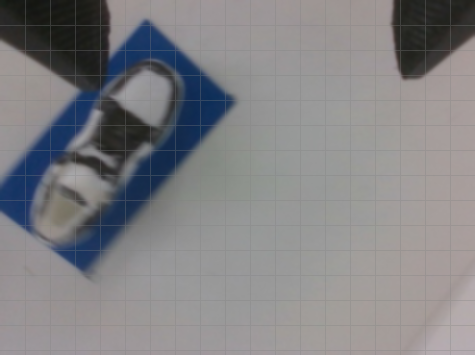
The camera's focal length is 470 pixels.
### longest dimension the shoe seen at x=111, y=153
0.155 meters

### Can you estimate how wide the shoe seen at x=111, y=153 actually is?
0.047 meters

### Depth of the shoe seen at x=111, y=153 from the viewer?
0.334 meters

